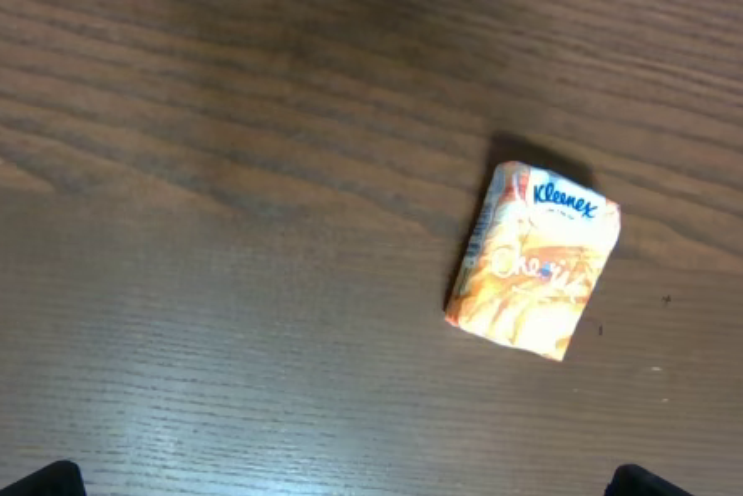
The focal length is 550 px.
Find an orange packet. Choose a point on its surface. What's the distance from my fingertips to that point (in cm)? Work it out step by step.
Where the fingertips would meet: pixel (337, 495), depth ≈ 9.5 cm
Orange packet: pixel (548, 225), depth ≈ 22.6 cm
Forward = object depth - fingertip depth = 22.6 - 9.5 = 13.1 cm
Right of the fingertips ≈ 8.7 cm
Down from the fingertips ≈ -6.6 cm
Distance = √(forward² + right² + down²) = √(13.1² + 8.7² + (-6.6)²) = 17.1 cm
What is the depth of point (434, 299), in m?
0.253
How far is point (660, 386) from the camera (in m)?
0.276
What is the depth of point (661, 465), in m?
0.282
